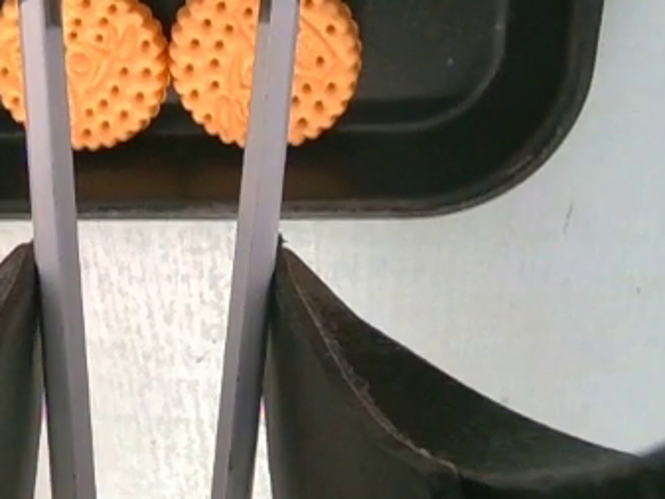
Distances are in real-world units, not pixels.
Straight-line distance, the spot at [385, 28] to the spot at [620, 338]?
12.0 centimetres.
Given the spot at [620, 338] and the spot at [385, 28], return the one farther from the camera.
The spot at [620, 338].
Which sits in front relative to the camera, the spot at [517, 58] or the spot at [508, 379]?
The spot at [517, 58].
